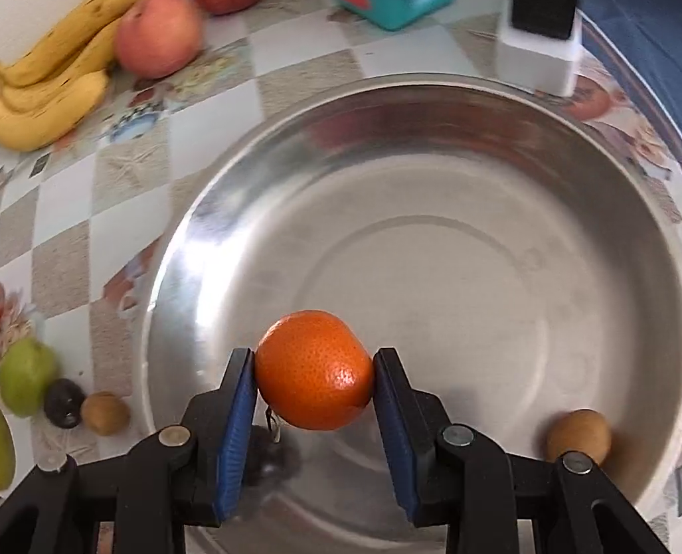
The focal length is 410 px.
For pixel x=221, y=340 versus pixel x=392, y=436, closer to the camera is pixel x=392, y=436.
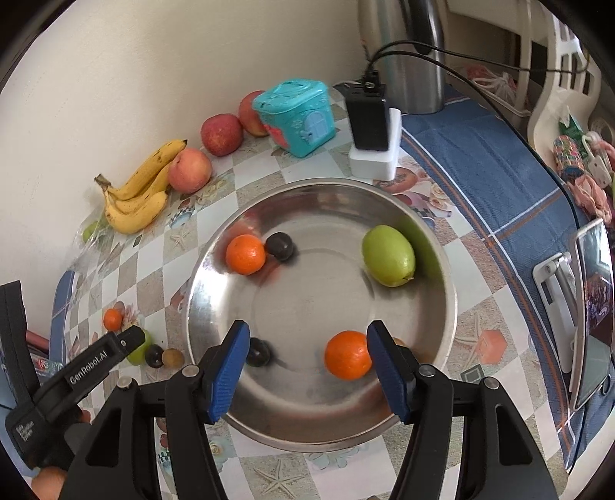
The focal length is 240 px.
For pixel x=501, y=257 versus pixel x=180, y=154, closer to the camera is pixel x=501, y=257.
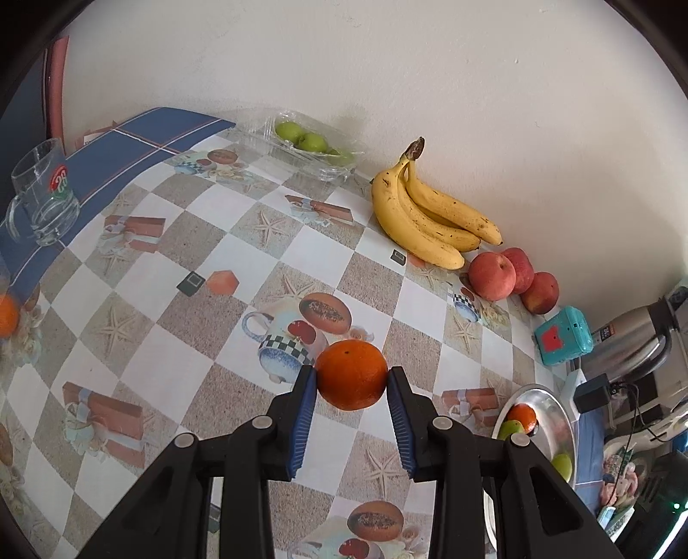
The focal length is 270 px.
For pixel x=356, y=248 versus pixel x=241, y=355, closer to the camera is pixel x=241, y=355.
